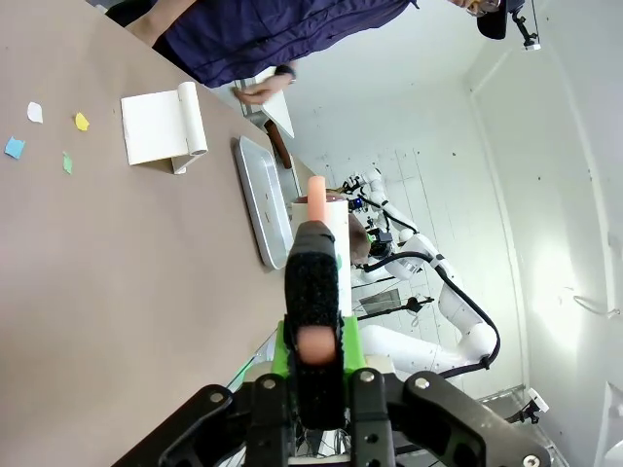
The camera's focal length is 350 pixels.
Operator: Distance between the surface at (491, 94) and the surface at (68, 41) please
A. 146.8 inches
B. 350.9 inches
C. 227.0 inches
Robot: A. 146.8 inches
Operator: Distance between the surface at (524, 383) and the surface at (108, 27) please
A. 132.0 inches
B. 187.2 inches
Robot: B. 187.2 inches
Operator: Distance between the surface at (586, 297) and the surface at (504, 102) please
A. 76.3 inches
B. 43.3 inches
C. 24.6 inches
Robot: A. 76.3 inches
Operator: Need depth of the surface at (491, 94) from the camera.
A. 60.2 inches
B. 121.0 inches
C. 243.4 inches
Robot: B. 121.0 inches
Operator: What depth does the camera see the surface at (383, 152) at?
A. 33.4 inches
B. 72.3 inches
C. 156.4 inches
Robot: C. 156.4 inches
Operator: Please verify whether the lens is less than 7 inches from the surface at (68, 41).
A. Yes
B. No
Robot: B. No
